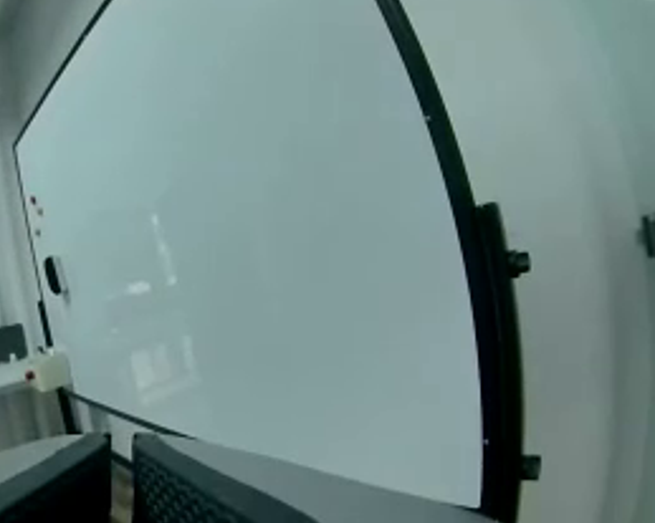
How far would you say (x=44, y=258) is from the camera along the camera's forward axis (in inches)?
35.93

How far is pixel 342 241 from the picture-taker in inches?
17.94

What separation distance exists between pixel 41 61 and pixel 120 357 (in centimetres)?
223.6

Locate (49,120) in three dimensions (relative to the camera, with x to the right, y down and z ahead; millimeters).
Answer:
(-685, -386, 766)

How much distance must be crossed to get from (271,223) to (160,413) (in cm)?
48.5

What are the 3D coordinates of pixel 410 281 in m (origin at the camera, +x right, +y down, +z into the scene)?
(0.085, 0.020, 0.426)

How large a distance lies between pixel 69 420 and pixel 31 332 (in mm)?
1436

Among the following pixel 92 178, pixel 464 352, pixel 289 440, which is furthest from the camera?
pixel 92 178

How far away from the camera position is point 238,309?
0.549 meters

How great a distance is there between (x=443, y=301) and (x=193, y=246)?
1.193ft

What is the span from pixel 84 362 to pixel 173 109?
738mm

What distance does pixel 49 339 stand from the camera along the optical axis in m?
0.984

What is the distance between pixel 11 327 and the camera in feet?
5.975

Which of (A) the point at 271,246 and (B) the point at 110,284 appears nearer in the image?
(A) the point at 271,246

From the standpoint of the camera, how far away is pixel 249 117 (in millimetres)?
482

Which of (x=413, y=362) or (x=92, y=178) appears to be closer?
(x=413, y=362)

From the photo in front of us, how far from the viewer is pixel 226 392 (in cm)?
59.1

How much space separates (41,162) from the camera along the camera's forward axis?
83.5 centimetres

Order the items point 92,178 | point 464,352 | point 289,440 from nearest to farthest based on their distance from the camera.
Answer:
point 464,352 → point 289,440 → point 92,178

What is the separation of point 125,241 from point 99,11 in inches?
19.32

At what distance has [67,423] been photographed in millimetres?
1016

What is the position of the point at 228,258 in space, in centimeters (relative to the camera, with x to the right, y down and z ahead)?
(-13.7, -0.3, 54.3)

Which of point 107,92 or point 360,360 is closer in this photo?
point 360,360
